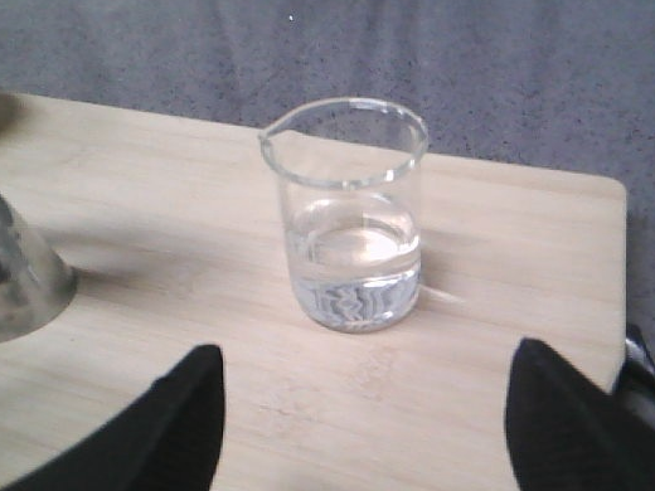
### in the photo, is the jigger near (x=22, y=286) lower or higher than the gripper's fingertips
Higher

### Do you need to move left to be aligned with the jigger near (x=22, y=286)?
Yes

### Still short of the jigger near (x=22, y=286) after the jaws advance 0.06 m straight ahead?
Yes

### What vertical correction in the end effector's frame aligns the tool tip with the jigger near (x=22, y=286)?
Down by 0.021 m

